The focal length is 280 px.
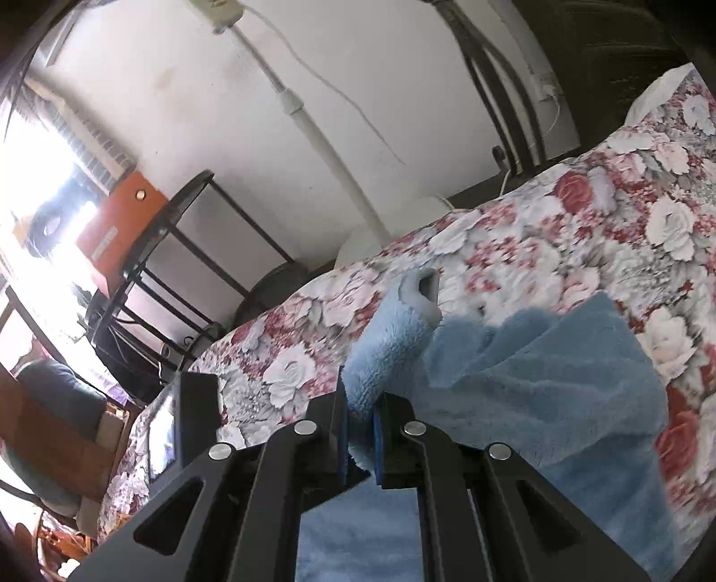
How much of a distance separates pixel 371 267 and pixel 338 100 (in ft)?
1.612

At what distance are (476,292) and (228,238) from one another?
0.809m

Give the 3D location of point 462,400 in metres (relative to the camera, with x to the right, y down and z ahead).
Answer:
(0.054, 0.050, 0.131)

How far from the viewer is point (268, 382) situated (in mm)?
394

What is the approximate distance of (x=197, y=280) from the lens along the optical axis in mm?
917

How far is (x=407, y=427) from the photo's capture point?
0.259 feet

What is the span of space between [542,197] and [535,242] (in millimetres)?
77

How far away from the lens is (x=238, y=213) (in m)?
0.744

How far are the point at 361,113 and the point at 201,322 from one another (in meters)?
0.992

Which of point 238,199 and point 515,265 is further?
point 238,199

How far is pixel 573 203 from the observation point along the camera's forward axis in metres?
0.234

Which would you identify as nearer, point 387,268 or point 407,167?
point 387,268

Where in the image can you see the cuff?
(423, 287)

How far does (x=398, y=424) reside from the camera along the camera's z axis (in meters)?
0.083

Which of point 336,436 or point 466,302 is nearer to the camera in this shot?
point 336,436

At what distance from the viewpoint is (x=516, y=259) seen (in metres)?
0.267

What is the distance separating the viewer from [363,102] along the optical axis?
565 mm

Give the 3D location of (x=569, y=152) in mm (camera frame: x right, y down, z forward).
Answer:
(601, -431, 522)
